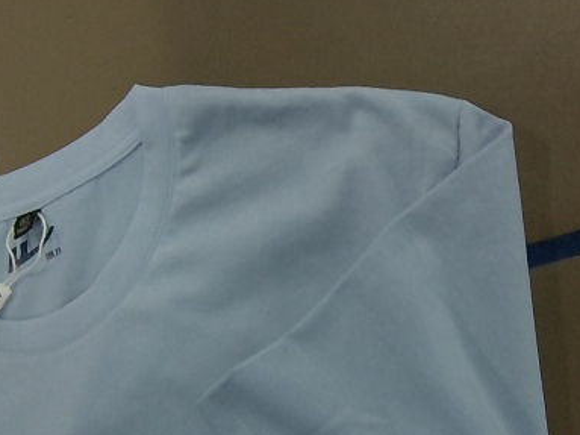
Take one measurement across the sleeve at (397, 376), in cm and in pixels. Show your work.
Real size: about 15.5 cm
Edges: (204, 415), (536, 349)
Apparent size = sqrt((536 - 204)^2 + (415 - 349)^2) = 338 px
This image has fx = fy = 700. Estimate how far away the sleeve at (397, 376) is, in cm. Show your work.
Depth = focal length * real size / apparent size = 700 * 15.5 / 338 = 32.1 cm
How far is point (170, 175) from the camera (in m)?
0.345
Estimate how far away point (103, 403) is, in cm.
35.0
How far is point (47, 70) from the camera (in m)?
0.377
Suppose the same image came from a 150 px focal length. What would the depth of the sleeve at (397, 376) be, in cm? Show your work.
Depth = focal length * real size / apparent size = 150 * 15.5 / 338 = 6.9 cm
